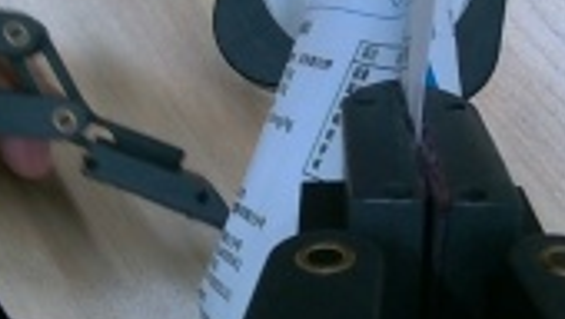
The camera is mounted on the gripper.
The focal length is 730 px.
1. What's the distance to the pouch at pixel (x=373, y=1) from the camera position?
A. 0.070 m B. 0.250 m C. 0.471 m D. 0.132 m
D
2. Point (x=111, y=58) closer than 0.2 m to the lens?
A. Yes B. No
B
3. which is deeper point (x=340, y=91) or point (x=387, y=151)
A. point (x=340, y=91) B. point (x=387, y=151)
A
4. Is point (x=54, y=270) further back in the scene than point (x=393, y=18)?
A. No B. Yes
B
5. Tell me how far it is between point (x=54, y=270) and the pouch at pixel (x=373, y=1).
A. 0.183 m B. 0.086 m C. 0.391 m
A
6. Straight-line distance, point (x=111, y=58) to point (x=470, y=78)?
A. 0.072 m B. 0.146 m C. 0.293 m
B
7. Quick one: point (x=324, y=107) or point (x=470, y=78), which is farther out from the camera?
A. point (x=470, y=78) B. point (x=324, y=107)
A
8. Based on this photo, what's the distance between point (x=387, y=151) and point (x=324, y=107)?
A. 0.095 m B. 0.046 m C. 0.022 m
B
